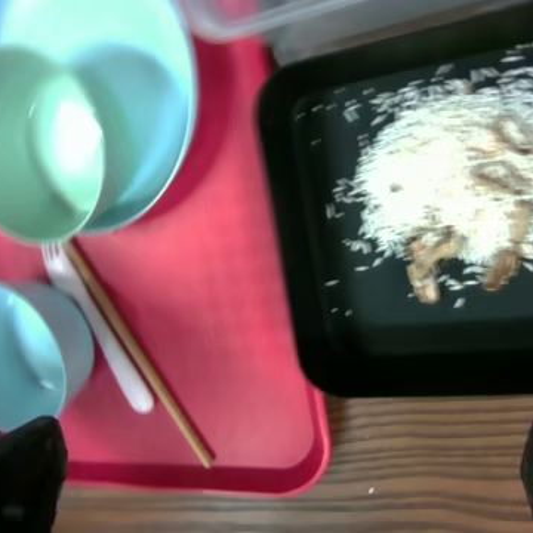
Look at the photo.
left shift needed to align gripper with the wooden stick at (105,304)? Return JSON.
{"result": true}
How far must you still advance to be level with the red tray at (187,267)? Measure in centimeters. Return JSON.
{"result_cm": 23}
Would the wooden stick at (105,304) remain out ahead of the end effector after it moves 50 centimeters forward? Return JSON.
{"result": false}
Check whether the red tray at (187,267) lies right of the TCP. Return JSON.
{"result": false}
